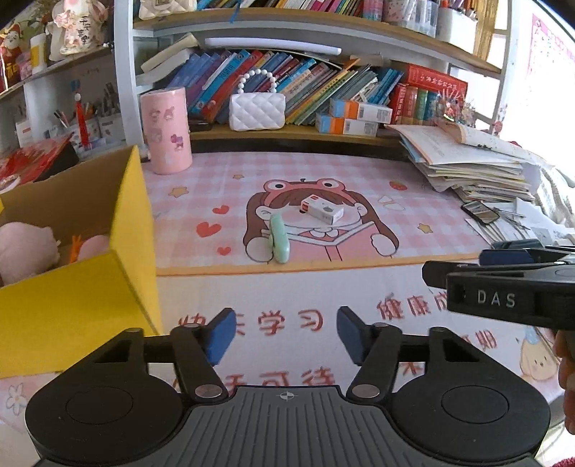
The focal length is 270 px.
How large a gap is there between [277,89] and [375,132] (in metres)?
0.257

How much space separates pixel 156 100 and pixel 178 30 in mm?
292

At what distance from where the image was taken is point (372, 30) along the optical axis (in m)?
0.436

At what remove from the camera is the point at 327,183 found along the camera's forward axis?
18.34 inches

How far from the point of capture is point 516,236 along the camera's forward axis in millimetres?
374

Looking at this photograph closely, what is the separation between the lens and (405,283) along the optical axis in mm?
293

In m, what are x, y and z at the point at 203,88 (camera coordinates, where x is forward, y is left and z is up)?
(0.536, 0.204, 0.381)

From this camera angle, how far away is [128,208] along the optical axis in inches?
7.80

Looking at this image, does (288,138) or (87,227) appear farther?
(288,138)

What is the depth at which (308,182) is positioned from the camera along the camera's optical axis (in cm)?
46.4

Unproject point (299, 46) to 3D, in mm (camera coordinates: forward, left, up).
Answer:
(480, -26, 454)

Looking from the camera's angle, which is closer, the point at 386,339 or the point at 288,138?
the point at 386,339

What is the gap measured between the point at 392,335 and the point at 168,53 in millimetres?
669

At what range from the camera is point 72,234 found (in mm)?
296

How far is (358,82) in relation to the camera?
556 millimetres

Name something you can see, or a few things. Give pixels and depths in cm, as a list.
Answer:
- white quilted handbag (257,110): 53.2 cm
- small white box (321,209): 37.2 cm
- yellow cardboard box (86,287): 13.7 cm
- pink cylinder (165,129): 41.5 cm

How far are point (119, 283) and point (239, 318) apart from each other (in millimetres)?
125

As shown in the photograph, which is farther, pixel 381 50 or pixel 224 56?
pixel 381 50
